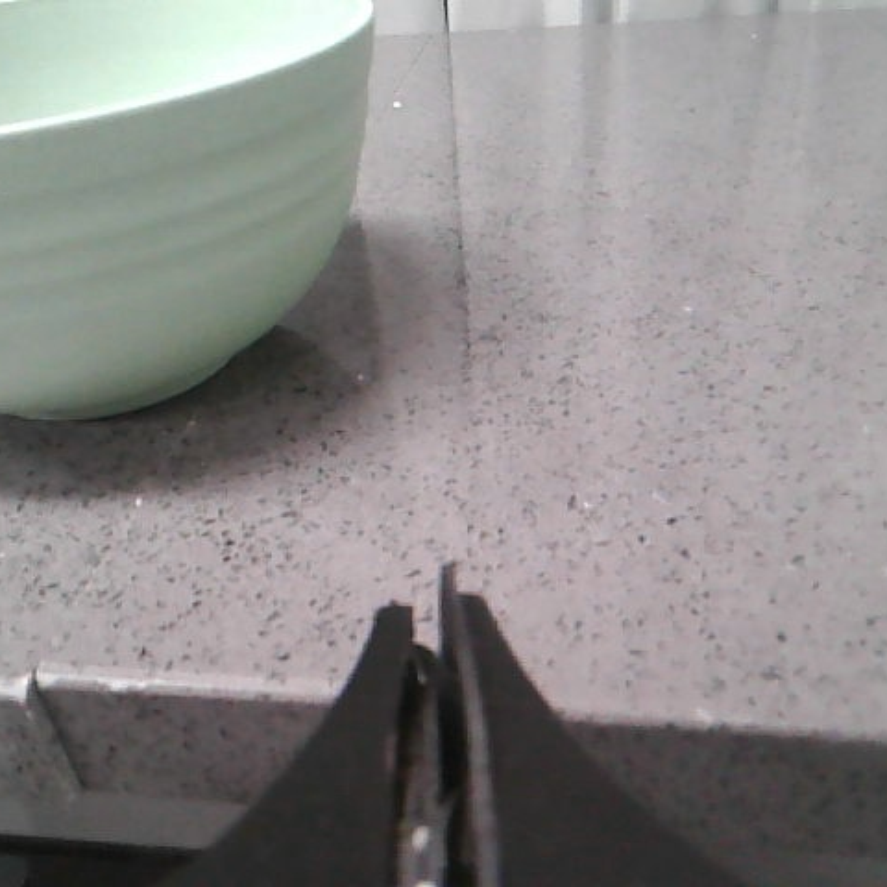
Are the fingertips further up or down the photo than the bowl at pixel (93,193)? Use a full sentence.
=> In the photo, the fingertips appear further down.
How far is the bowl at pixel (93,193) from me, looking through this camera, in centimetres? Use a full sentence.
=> The bowl is at a depth of 19.2 centimetres.
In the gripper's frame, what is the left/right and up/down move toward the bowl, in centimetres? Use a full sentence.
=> The gripper is lined up with the bowl once it moves 7.2 centimetres left and 4.8 centimetres up.
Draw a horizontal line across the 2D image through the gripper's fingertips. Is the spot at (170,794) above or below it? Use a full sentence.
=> In the 2D image, the spot at (170,794) is below the gripper's fingertips.
